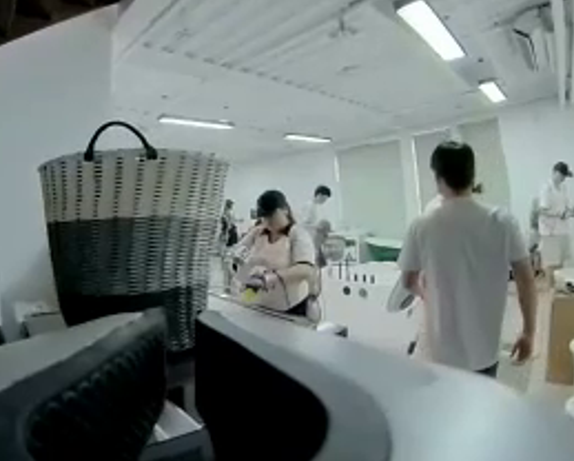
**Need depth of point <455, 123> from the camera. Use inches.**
That's 197.2 in.

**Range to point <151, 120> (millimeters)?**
Maybe 4087 mm.

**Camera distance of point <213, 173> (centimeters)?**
69.2 cm from the camera.

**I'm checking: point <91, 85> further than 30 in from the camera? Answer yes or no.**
yes

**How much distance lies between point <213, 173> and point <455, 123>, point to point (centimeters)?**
Approximately 532.9 cm.

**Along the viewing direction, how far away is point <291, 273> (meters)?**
2.095 m from the camera.

